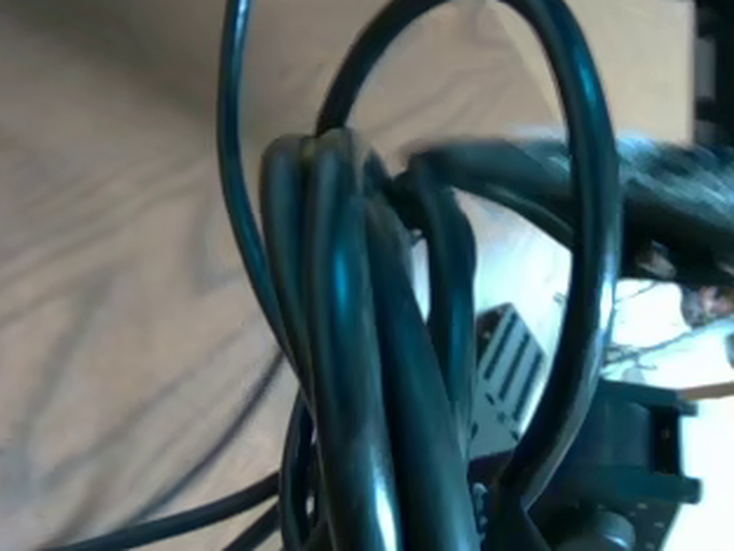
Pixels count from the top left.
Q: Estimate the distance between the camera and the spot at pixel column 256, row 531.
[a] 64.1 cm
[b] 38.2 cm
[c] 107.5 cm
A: b
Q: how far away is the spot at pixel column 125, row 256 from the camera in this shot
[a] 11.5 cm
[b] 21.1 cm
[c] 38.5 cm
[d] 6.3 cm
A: c
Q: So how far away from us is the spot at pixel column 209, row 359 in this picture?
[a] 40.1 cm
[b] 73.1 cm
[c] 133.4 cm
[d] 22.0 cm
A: a
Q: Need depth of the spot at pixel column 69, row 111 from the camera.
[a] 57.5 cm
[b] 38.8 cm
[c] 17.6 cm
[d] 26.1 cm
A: b
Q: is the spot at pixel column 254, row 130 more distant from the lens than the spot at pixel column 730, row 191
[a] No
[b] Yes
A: b
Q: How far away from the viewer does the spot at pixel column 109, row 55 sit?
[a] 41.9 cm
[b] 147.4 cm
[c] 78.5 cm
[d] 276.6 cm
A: a
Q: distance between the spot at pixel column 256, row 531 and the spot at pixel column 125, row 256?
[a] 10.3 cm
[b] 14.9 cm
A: b
